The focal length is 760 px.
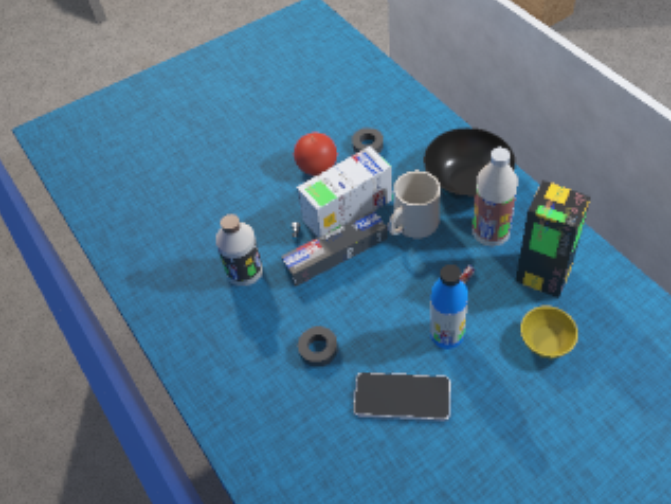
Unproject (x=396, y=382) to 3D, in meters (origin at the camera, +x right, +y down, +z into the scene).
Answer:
(0.096, 0.199, 1.189)

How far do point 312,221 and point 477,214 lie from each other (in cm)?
29.1

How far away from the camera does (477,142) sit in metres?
1.43

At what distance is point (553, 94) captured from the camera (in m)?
1.58

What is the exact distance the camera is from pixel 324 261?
1.31 meters

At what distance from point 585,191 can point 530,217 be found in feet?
2.00

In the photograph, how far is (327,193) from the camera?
1307mm

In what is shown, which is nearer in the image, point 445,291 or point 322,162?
point 445,291

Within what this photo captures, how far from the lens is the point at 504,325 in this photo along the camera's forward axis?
1.24 m

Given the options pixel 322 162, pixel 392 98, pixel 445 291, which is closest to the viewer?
pixel 445 291

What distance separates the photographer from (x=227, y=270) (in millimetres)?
1300

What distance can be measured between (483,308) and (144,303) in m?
0.57

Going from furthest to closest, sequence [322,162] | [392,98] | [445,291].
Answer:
[392,98]
[322,162]
[445,291]

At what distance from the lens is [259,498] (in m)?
1.12

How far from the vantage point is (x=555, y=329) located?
1219mm

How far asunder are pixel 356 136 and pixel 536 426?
0.65 metres

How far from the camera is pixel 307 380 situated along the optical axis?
47.81 inches

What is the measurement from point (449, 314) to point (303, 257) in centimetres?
29.2

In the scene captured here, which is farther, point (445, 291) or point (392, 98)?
point (392, 98)

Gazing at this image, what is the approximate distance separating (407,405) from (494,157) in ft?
1.33

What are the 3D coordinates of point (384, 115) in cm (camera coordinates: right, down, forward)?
(10.0, -28.1, 154.2)

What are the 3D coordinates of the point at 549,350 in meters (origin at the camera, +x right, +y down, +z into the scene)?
(0.339, 0.156, 1.200)
